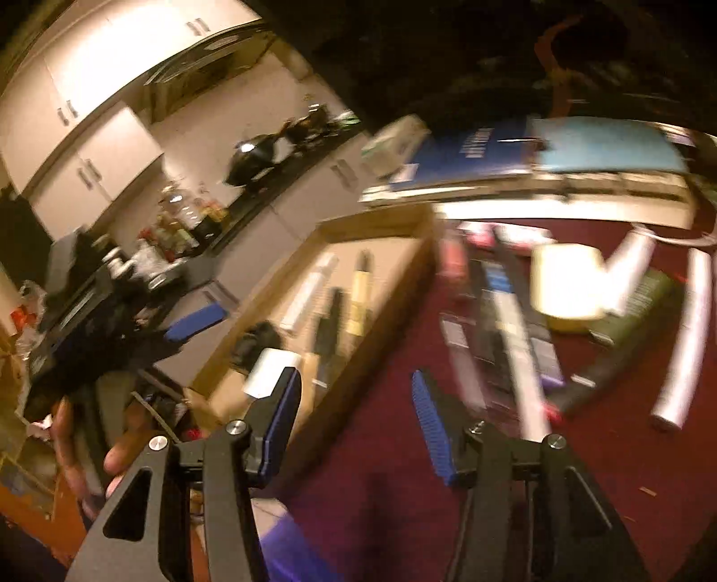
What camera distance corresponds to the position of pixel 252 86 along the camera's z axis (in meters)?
1.227

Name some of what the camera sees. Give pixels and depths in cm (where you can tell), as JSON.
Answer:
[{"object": "pale yellow block", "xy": [569, 281], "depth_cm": 14.1}, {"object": "silver pen", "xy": [309, 296], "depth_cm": 33.2}, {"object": "black pen", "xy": [329, 327], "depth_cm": 25.6}, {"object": "tray", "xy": [403, 286], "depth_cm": 22.7}, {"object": "mat", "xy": [582, 448]}, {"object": "silver tube", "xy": [686, 344]}]

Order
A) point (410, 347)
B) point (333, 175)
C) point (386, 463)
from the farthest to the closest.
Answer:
point (333, 175)
point (410, 347)
point (386, 463)

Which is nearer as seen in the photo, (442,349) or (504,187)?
(442,349)

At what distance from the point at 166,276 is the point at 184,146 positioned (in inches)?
60.52

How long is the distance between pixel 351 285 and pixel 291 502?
0.224m

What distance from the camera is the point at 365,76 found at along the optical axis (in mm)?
328

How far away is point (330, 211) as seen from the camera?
1.189 meters

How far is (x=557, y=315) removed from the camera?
0.449 feet

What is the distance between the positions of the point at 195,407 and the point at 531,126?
502 mm

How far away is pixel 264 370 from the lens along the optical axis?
0.239m

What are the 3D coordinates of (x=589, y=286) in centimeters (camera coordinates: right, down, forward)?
(14.9, -0.9, 12.9)

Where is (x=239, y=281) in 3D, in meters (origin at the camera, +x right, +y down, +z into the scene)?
(-0.451, -0.075, 0.994)

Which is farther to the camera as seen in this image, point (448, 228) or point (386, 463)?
point (448, 228)

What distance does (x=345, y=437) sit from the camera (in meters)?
0.180

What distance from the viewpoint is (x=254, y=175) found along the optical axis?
3.885ft

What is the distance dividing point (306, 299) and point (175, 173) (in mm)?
1378

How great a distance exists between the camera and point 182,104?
3.305 feet
